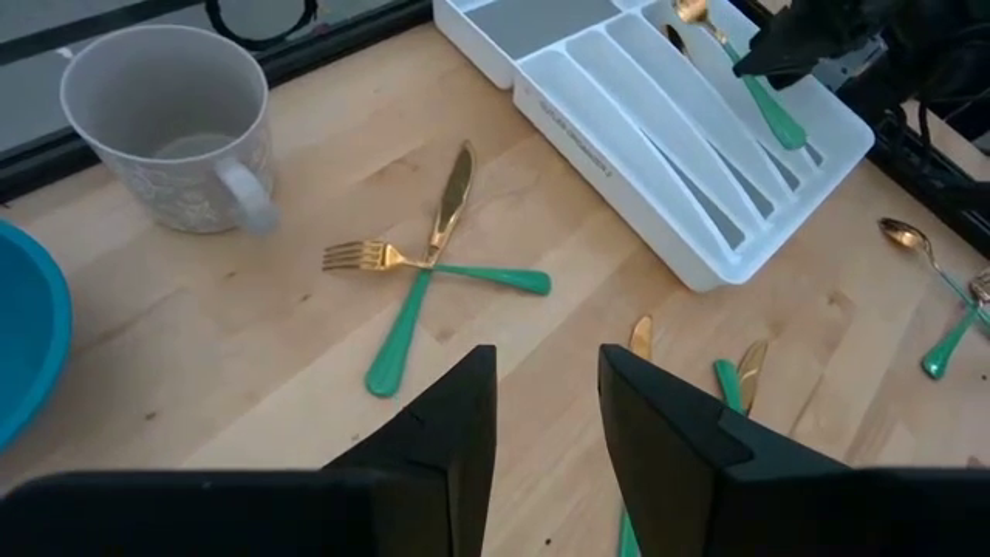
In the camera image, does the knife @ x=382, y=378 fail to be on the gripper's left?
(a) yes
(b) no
(b) no
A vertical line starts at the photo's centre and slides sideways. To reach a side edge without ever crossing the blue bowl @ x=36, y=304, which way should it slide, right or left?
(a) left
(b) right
(b) right
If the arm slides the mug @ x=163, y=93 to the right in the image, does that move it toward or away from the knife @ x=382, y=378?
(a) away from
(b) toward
(b) toward
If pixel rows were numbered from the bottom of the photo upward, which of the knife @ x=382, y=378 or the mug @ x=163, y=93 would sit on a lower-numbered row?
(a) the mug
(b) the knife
(b) the knife
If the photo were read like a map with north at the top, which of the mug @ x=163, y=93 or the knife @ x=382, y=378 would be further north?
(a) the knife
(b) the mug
(b) the mug
